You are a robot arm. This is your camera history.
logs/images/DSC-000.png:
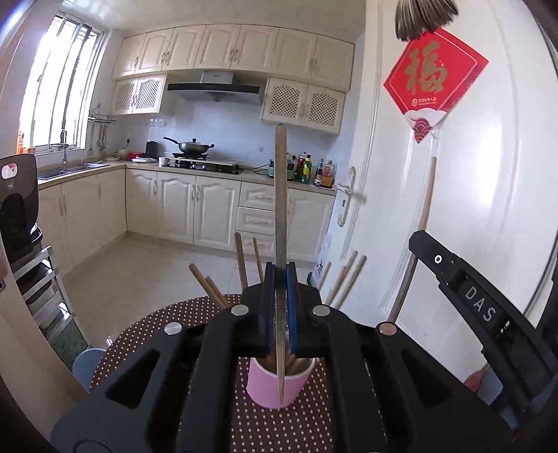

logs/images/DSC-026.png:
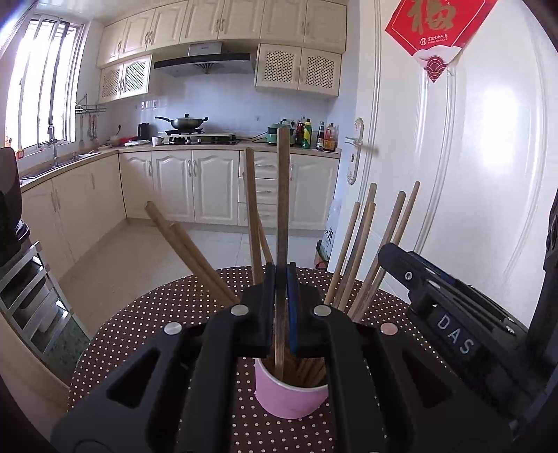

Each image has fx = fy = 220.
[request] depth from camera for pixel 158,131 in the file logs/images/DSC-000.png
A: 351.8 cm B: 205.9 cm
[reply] B
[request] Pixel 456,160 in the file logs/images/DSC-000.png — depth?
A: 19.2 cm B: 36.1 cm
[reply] B
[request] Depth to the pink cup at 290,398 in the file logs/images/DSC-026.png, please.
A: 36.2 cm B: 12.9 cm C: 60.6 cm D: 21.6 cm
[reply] B
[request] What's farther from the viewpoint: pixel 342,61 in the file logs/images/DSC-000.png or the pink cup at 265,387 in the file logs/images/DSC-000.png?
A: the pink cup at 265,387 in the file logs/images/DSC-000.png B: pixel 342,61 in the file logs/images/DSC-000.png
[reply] B
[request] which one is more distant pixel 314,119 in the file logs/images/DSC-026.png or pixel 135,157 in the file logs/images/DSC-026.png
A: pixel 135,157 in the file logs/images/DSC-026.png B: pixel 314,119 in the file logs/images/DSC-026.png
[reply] B
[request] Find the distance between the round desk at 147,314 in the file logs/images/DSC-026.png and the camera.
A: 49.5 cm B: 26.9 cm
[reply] B
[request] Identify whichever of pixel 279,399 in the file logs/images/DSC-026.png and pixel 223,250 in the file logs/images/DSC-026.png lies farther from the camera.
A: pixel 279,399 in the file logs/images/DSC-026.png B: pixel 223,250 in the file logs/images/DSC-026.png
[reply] B
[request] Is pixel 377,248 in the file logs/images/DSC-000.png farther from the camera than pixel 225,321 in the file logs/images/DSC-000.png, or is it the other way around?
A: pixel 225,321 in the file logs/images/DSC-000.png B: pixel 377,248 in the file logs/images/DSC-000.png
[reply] B
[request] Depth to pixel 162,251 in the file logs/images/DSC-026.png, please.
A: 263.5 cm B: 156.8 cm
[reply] B
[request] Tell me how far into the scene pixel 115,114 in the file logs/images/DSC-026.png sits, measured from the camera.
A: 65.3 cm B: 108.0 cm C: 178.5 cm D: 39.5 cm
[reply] C
